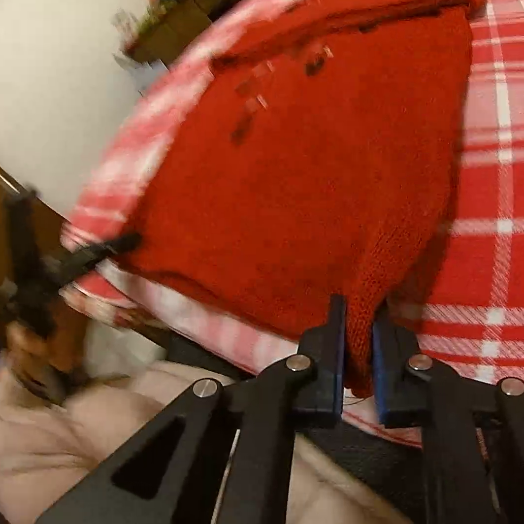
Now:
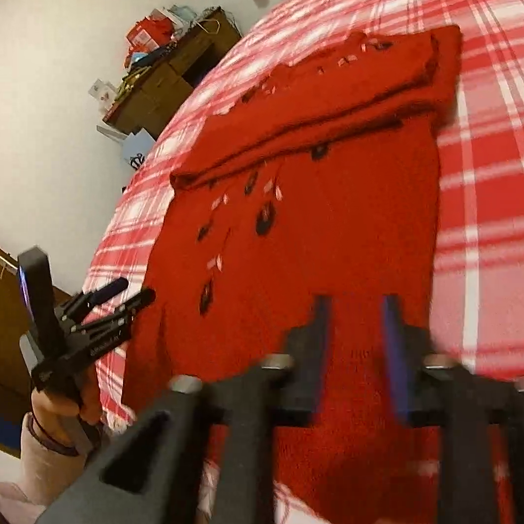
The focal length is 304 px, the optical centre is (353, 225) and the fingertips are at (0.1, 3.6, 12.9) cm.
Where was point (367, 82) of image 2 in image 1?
out of view
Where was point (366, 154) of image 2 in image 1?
[410, 27]
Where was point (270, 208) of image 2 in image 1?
[319, 59]
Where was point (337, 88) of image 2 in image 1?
out of view
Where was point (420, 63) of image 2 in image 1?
out of view
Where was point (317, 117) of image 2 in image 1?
[366, 7]
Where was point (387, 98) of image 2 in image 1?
out of view
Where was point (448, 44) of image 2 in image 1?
out of view
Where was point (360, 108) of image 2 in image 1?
[405, 2]
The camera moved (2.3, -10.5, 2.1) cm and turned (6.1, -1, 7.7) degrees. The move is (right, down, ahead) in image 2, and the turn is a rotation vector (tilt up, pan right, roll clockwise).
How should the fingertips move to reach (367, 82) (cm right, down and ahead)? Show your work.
Match in image 1: out of view, so can't triangulate
Depth: about 26.4 cm
Right of the camera: about 1.3 cm
Down from the camera: about -13.5 cm
From the fingertips = (right, down, depth) - fingertips = (1.3, -13.5, 26.4) - (0.1, 3.6, 12.9) = (1.2, -17.1, 13.5) cm
Between the fingers? no
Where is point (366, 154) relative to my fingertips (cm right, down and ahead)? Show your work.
Match in image 1: (410, 27)
Lens distortion: too large to triangulate
Depth: about 22.2 cm
Right of the camera = (x - centre x) * depth / focal length = (366 - 353) * 22.2 / 304 = 0.9 cm
Down from the camera = (y - centre y) * depth / focal length = (154 - 225) * 22.2 / 304 = -5.2 cm
From the fingertips = (right, down, depth) - fingertips = (0.9, -5.2, 22.2) - (0.1, 3.6, 12.9) = (0.8, -8.8, 9.3) cm
Between the fingers? no
